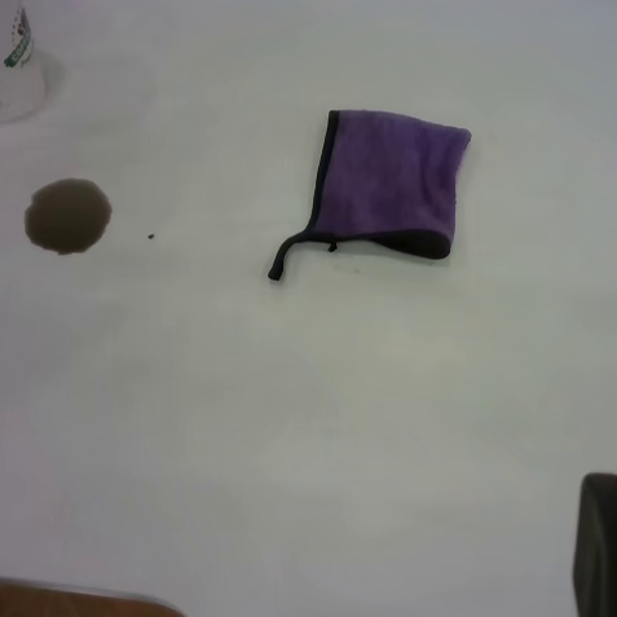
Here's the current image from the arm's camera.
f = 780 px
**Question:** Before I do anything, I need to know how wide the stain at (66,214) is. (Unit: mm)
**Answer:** around 60 millimeters

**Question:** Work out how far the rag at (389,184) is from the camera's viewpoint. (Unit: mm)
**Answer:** around 579 millimeters

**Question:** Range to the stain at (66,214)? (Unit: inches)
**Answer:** around 22.6 inches

